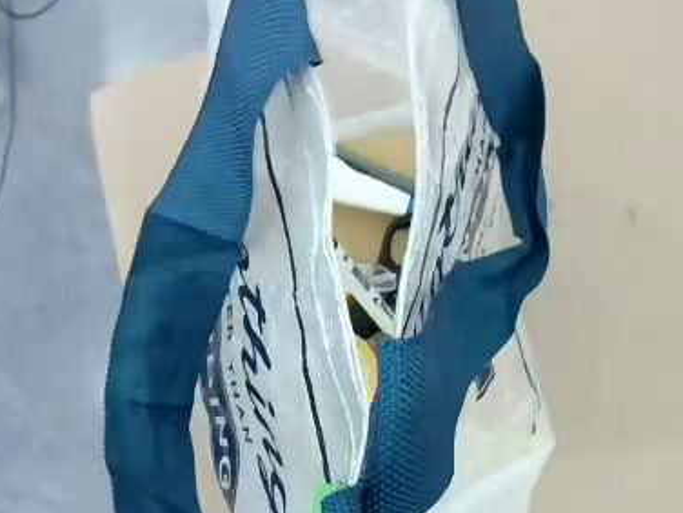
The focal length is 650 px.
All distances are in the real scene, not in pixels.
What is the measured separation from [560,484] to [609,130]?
0.256 metres

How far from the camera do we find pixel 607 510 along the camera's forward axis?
0.426 m

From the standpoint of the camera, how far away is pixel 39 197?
1.375 m

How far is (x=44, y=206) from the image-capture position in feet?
4.504

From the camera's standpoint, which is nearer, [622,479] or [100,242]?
[622,479]

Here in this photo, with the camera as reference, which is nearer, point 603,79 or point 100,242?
point 603,79

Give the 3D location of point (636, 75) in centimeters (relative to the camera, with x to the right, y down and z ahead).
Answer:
(20.6, -13.4, 42.4)

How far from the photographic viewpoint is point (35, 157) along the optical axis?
54.26 inches

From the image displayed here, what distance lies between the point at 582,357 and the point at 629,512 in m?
0.124

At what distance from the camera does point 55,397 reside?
1.361 m

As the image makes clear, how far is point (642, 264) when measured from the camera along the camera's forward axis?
16.69 inches

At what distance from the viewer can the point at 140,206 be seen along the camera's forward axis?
0.472 meters

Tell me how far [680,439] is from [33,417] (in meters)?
1.374

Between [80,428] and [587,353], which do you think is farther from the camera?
[80,428]

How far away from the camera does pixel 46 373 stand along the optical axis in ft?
4.477

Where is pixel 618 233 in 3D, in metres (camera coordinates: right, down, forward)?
(0.191, -0.020, 0.427)

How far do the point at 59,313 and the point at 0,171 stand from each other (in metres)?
0.370

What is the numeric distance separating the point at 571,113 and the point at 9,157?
1339 mm

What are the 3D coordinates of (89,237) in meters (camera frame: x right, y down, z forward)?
(-0.544, -0.052, 1.354)

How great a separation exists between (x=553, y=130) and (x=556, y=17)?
0.085m

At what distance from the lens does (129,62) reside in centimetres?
135.1
